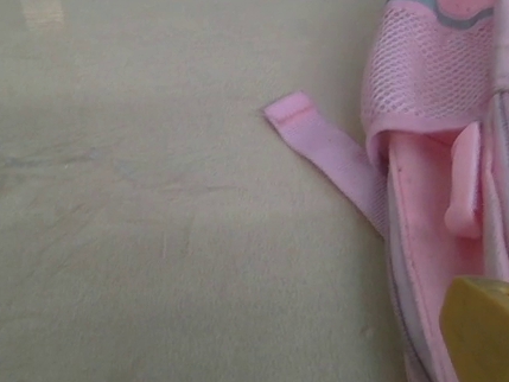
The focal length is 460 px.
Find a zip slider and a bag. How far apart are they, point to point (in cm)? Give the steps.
Zip slider: pixel (462, 215), depth ≈ 15.3 cm
Bag: pixel (468, 177), depth ≈ 15.7 cm
Offset across the image ≈ 1.3 cm
Depth offset = 15.7 - 15.3 = 0.4 cm
Distance = √(offset across the image² + depth offset²) = √(1.3² + 0.4²) = 1.4 cm
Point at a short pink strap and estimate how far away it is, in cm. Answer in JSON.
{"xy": [293, 116], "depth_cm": 23.2}
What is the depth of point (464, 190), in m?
0.16
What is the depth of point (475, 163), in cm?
15.8
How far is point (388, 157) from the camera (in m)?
0.20
